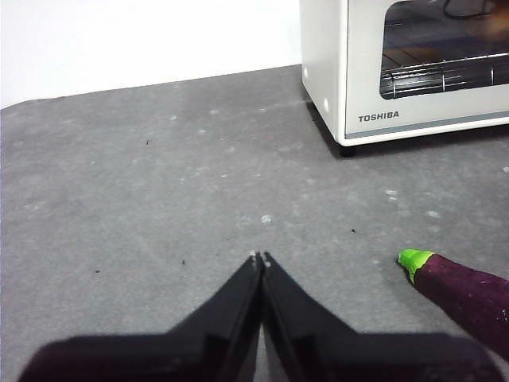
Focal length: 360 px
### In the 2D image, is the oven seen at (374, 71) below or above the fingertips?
Above.

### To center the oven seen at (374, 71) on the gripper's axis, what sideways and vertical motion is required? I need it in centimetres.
10.6 centimetres right / 5.8 centimetres up.

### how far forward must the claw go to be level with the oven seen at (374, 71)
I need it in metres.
0.255 metres.

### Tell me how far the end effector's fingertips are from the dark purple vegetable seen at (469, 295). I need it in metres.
0.158 metres.

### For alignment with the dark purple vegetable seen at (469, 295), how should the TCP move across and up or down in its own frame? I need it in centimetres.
12.4 centimetres right / 6.3 centimetres down.

